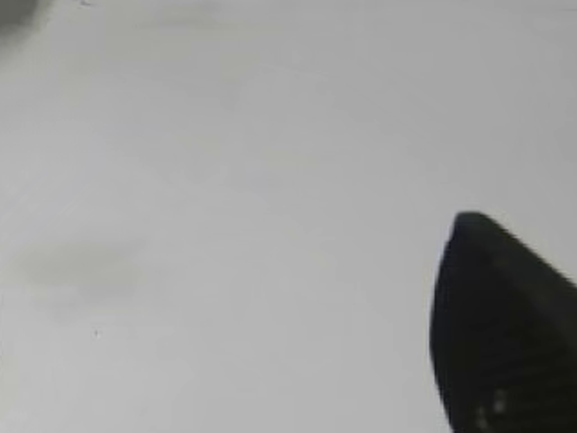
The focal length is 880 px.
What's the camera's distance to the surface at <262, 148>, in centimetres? Around 40.3 cm.
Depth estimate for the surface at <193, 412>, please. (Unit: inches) That's 13.2 in.
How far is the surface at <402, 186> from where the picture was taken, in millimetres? About 392 mm from the camera.
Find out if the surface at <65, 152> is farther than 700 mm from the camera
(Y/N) N
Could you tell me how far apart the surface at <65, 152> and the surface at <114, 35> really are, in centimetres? My estimate is 7.7 cm.
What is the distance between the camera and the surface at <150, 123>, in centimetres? That's 40.9 cm.
